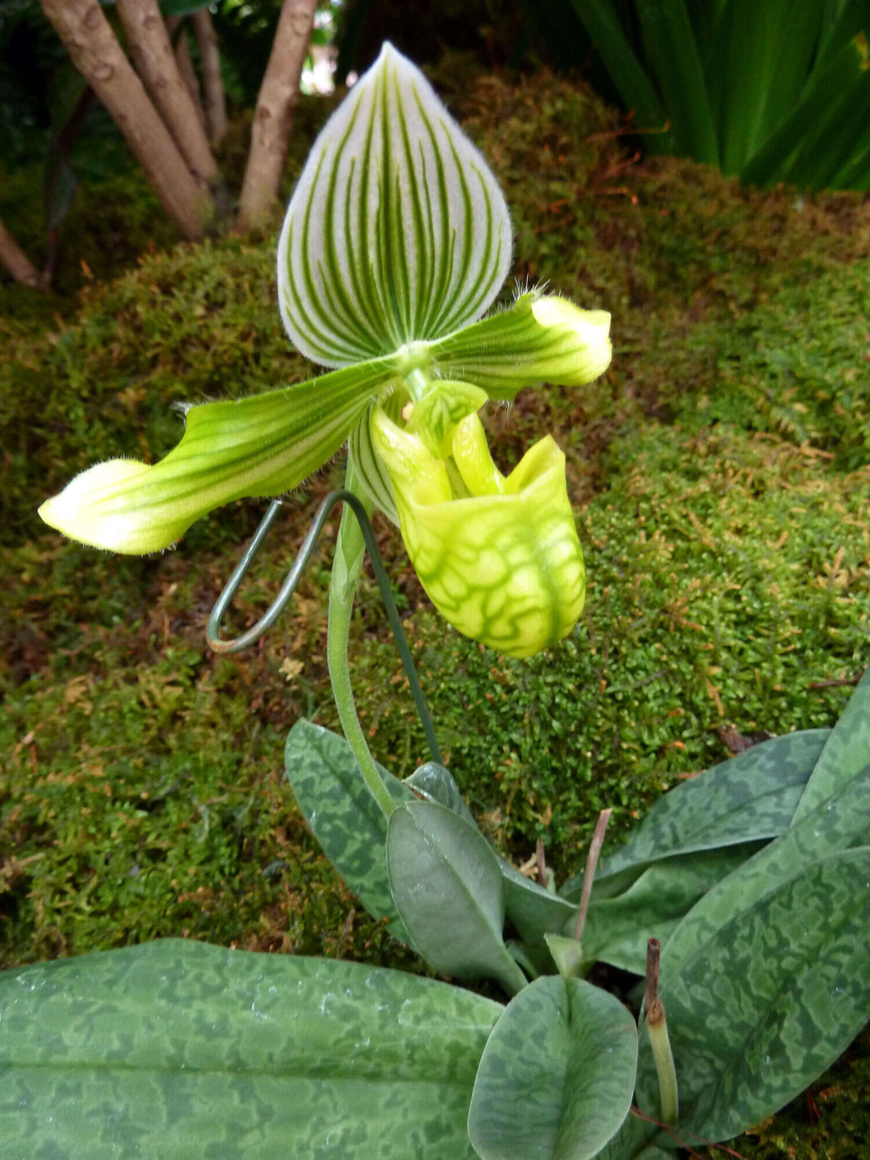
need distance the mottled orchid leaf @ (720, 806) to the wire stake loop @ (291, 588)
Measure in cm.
10.5 centimeters
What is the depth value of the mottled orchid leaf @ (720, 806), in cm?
19.5 centimeters
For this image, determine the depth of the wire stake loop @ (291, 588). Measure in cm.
15.4 centimeters
